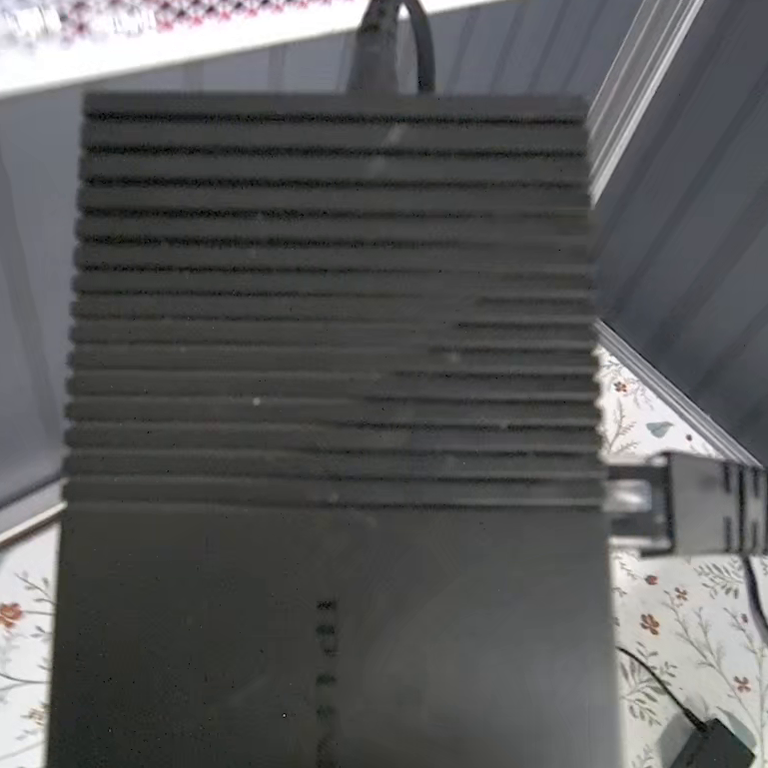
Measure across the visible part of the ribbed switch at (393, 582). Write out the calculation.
True span ≈ 6.3 cm
Edges: (58, 581), (606, 584)
Span in the image = √((606 - 58)² + (584 - 581)²) = 548 px
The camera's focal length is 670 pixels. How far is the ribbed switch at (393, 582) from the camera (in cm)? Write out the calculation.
Distance = focal length × true span / span in the image = 670 × 6.3 / 548 = 7.7 cm
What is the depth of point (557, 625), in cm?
7.8
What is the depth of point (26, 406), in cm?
46.0
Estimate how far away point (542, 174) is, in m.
0.083
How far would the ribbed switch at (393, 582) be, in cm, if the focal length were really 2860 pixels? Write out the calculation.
Distance = focal length × true span / span in the image = 2860 × 6.3 / 548 = 32.9 cm
